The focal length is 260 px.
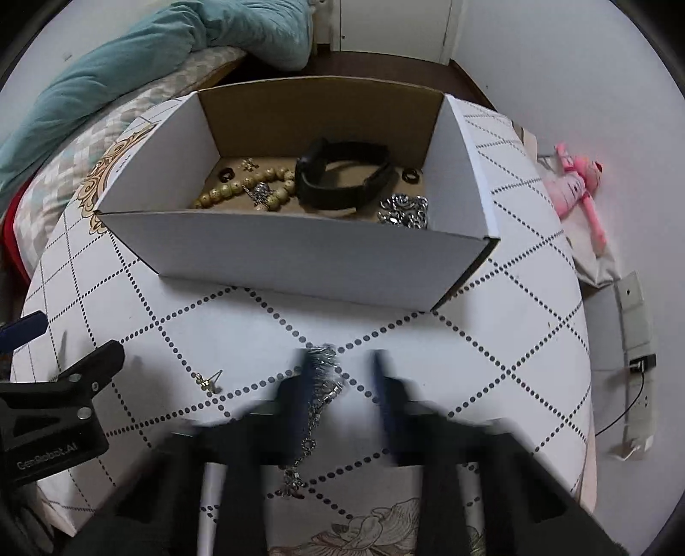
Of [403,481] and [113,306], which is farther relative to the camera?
[113,306]

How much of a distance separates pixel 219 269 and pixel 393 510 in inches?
6.03

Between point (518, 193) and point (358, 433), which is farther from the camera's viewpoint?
point (518, 193)

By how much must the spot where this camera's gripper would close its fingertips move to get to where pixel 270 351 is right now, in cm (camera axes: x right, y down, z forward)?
(-3.7, -0.5, 0.2)

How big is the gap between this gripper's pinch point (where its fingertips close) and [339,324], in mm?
20

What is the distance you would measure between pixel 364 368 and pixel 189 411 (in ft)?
0.325

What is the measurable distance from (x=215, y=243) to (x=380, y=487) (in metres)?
0.137

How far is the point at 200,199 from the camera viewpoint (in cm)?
16.2

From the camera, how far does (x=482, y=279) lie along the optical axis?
0.148 meters

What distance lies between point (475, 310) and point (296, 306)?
0.102 meters

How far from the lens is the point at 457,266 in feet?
0.304

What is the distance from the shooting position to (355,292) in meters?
0.128

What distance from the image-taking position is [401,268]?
10.0cm

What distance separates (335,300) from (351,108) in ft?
0.412

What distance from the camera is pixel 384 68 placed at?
1238mm

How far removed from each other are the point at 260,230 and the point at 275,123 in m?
0.123

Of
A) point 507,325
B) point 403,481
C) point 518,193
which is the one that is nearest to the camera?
point 403,481

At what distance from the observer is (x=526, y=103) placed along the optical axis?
0.669m

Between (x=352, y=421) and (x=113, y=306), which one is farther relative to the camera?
(x=113, y=306)

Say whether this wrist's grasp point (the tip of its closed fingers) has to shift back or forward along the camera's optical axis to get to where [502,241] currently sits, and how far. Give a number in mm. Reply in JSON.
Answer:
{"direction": "forward", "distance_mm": 32}

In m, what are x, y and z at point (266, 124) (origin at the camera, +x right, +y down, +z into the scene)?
(-0.054, -0.121, 0.159)

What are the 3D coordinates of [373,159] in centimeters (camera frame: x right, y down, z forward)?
(2.5, -9.8, 17.9)

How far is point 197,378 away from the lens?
0.123m

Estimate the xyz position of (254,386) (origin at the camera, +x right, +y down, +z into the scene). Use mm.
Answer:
(-44, 49, 123)

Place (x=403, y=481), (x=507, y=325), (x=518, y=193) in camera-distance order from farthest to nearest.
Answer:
(x=518, y=193)
(x=507, y=325)
(x=403, y=481)

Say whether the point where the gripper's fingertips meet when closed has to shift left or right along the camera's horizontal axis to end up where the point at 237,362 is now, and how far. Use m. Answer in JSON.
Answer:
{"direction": "left", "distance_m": 0.055}

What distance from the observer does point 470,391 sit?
12.2cm
